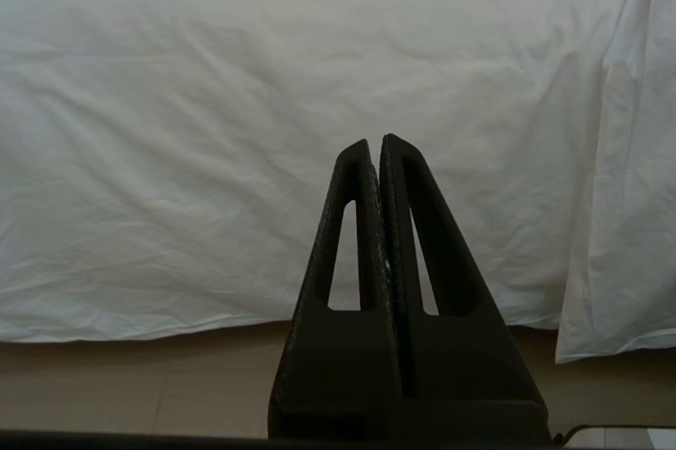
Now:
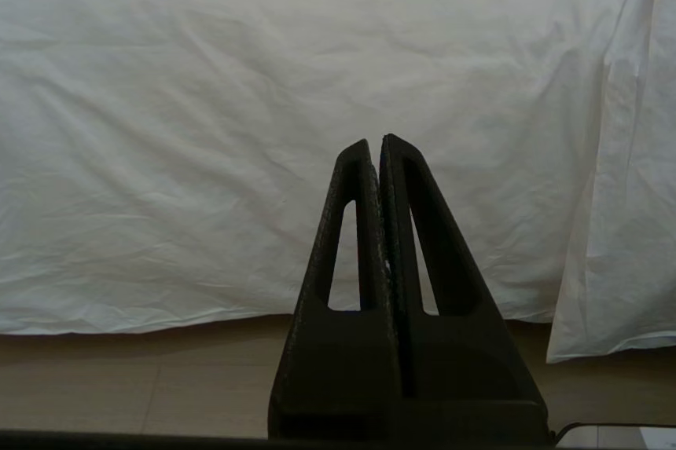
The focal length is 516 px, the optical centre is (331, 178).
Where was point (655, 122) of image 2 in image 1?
[656, 123]
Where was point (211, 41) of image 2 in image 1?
[214, 49]
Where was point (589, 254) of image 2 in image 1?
[591, 253]
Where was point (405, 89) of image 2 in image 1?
[407, 94]
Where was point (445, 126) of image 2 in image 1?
[447, 129]
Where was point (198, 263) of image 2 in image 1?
[204, 269]
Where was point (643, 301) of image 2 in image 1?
[648, 301]
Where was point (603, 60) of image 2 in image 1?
[602, 62]
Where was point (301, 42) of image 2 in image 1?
[303, 49]
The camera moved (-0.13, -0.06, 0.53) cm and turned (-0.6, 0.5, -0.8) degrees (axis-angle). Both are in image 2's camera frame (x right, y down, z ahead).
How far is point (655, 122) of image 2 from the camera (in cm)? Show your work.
Same point in image 1: (656, 123)
Lens distortion: small
Without the rotation = (656, 123) rotated by (0.6, -0.5, 0.8) degrees = (651, 122)
Parallax in x = 651 − 655 = -4 px, too small to triangulate
Depth by eye ≈ 47.6 cm
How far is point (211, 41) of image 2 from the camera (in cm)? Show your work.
Same point in image 1: (214, 49)
Lens distortion: small
Without the rotation = (214, 49) rotated by (0.6, -0.5, 0.8) degrees = (211, 41)
Parallax in x = 211 − 211 = 0 px, too small to triangulate
Depth by eye ≈ 51.2 cm
